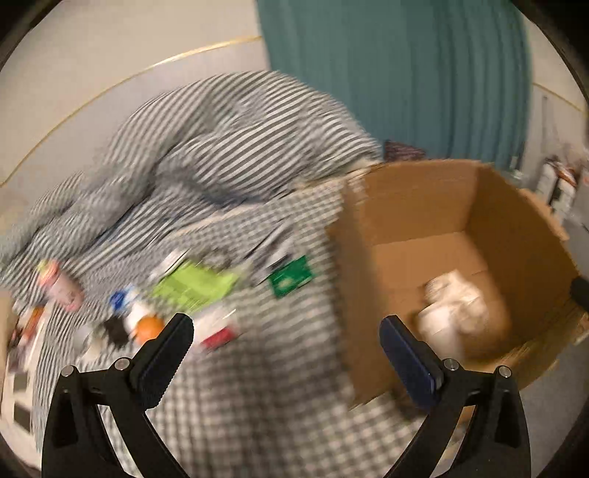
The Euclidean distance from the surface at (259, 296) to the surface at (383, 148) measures 190.0 centimetres.
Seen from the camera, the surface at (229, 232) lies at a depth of 49.1 centimetres.
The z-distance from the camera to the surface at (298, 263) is 37.0 centimetres.
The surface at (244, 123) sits 45.6 centimetres from the camera.
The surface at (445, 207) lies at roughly 31.3 centimetres from the camera.
